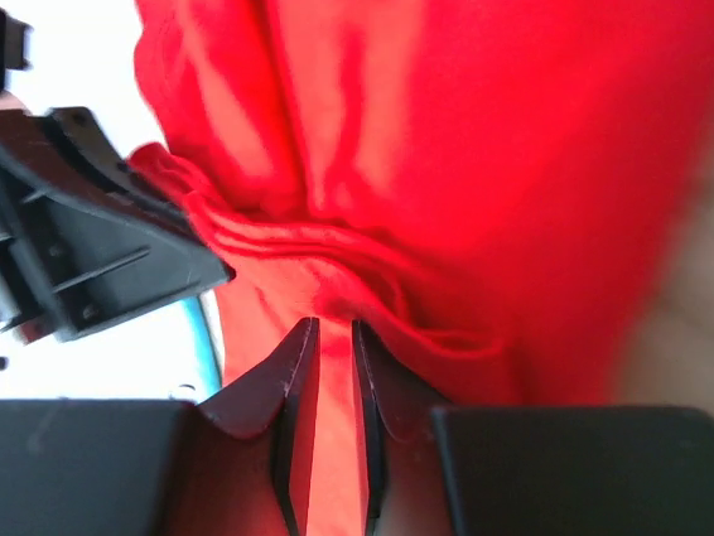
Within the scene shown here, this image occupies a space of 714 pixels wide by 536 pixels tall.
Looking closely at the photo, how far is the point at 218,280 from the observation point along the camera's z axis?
202mm

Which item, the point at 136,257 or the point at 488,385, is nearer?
the point at 488,385

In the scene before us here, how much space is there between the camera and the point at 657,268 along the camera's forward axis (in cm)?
7.9

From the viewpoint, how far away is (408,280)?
0.125 metres

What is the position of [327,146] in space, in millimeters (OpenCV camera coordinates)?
(-8, -32, 132)

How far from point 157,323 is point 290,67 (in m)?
0.763

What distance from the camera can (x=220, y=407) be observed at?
0.077 m

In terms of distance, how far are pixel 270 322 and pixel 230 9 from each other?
0.407ft

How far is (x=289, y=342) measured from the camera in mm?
117

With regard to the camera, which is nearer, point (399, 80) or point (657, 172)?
point (657, 172)

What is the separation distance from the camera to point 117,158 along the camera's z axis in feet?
0.760

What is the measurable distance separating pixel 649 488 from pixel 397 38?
0.092m

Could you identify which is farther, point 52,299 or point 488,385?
point 52,299

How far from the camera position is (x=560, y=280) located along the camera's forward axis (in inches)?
3.73

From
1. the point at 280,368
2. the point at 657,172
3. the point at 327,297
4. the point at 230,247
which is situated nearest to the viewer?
the point at 657,172

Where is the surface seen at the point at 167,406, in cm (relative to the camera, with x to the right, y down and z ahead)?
(-1.3, 1.0, 3.5)

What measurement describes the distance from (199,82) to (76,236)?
4.02 inches

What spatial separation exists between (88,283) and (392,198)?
169 millimetres

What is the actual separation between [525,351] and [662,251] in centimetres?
3.8

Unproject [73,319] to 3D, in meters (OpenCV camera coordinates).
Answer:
(-0.126, 0.023, 0.214)

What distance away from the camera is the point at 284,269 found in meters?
0.158

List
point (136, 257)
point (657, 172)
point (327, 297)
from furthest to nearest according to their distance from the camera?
point (136, 257)
point (327, 297)
point (657, 172)

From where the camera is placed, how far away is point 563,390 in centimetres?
10.3
